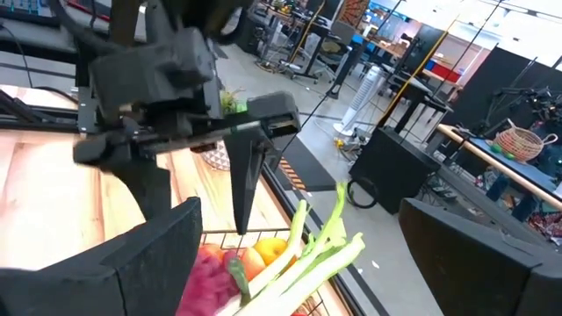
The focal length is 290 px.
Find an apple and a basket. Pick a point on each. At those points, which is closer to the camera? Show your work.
Apple: at (252, 262), depth ≈ 36.1 cm
Basket: at (520, 143), depth ≈ 227.4 cm
Comparison: 36.1 < 227.4
Closer: apple
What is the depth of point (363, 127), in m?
3.797
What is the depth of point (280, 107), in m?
0.210
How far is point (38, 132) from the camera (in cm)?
59.2
